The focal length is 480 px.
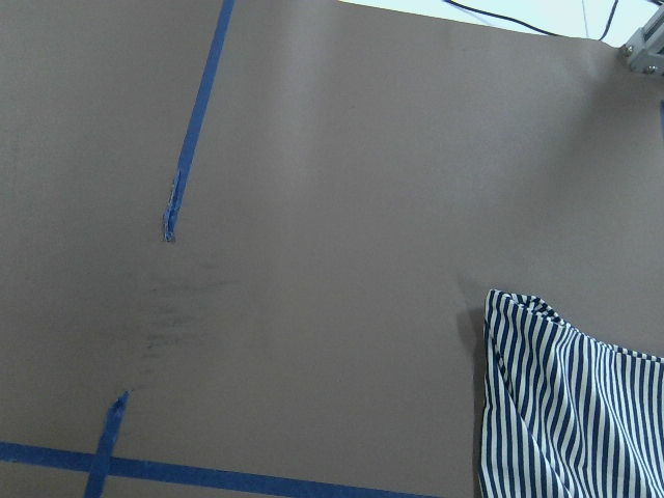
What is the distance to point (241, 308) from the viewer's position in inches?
12.81

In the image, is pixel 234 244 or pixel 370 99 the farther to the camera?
pixel 370 99

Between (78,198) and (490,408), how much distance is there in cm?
31.8

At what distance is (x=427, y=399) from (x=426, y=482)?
4.9cm

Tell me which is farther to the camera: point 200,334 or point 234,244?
point 234,244

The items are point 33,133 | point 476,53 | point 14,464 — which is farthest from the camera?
point 476,53

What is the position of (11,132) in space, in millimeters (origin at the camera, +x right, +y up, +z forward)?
(-239, 89, 358)

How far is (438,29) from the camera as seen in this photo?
44.0 centimetres

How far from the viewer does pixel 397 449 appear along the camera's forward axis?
30.2cm

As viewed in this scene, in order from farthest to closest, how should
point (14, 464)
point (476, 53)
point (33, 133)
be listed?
point (476, 53) > point (33, 133) > point (14, 464)

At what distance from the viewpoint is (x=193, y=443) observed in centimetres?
29.1

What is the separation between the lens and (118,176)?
0.353 metres

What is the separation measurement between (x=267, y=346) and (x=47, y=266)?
0.157 m

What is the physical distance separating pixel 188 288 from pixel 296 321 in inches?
3.00

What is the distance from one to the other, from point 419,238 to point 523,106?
164 millimetres

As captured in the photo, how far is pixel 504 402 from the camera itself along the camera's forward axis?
0.317m

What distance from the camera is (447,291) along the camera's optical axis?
0.346m

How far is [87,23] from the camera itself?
40.3cm

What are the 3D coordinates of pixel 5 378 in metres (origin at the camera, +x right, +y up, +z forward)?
(-0.200, -0.077, 0.294)

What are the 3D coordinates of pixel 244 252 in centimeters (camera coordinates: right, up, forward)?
(-6.2, -0.1, 34.1)

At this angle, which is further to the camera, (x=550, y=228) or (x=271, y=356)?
(x=550, y=228)

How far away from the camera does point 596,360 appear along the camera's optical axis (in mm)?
333

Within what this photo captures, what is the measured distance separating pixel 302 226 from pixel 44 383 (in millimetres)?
193
